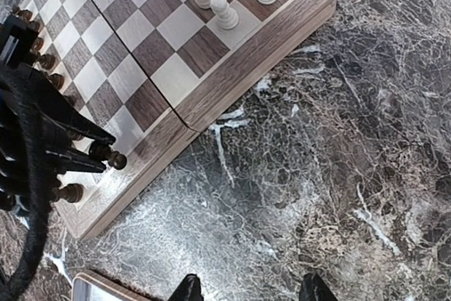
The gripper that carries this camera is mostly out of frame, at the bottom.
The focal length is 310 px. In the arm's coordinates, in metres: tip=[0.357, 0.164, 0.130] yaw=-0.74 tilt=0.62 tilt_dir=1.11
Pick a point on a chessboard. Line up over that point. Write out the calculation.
Chessboard: at (150, 68)
Where the gripper would land: (285, 231)
Error right in the image ≈ -0.097 m
Error up in the image ≈ 0.119 m
Image right, in the arm's axes = (cos(yaw), sin(yaw)) = (cos(-0.74), sin(-0.74)) = (0.738, -0.674)
Image up, in the arm's axes = (-sin(yaw), cos(yaw)) = (0.674, 0.738)
Move = error right × image right + error up × image up = -0.097 × (0.738, -0.674) + 0.119 × (0.674, 0.738) = (0.009, 0.153) m
New position = tip + move = (0.357, 0.164) + (0.009, 0.153) = (0.366, 0.317) m
Length of the move = √(0.009² + 0.153²) = 0.153 m
Lined up before moving (within 0.02 m)? 0.153 ≥ 0.02, so no
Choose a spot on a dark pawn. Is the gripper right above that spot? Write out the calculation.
Dark pawn: at (101, 152)
Where the gripper would land: (285, 231)
Error right in the image ≈ -0.117 m
Error up in the image ≈ 0.053 m
Image right, in the arm's axes = (cos(yaw), sin(yaw)) = (cos(-0.74), sin(-0.74)) = (0.738, -0.674)
Image up, in the arm's axes = (-sin(yaw), cos(yaw)) = (0.674, 0.738)
Move = error right × image right + error up × image up = -0.117 × (0.738, -0.674) + 0.053 × (0.674, 0.738) = (-0.051, 0.118) m
New position = tip + move = (0.357, 0.164) + (-0.051, 0.118) = (0.306, 0.282) m
Length of the move = √((-0.051)² + 0.118²) = 0.129 m
Lined up (within 0.02 m)? 0.129 ≥ 0.02, so no
